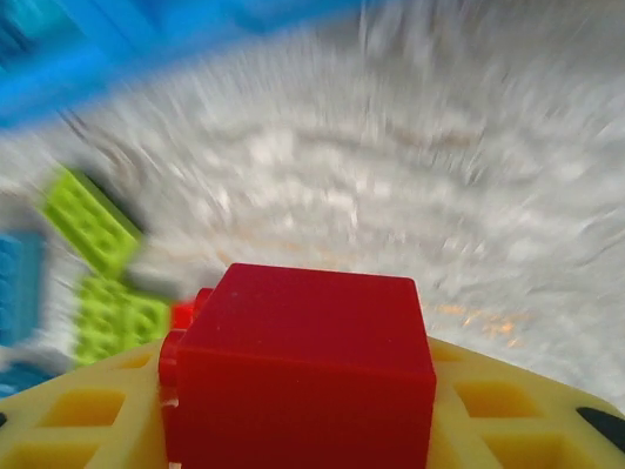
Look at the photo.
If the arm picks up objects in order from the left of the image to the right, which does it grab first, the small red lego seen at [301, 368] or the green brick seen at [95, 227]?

the green brick

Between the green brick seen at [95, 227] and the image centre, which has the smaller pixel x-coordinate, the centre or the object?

the object

